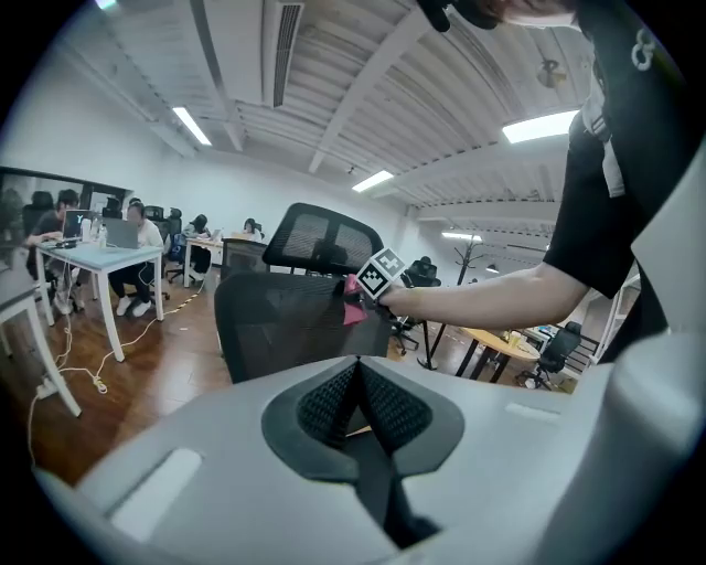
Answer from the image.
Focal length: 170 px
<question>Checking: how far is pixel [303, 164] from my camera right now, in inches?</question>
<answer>Around 125.7 inches.</answer>
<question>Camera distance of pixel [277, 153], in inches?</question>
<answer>Around 114.0 inches.</answer>
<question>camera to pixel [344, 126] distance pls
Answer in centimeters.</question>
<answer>Around 196.5 centimeters.</answer>
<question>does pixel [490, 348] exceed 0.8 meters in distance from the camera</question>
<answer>Yep.</answer>
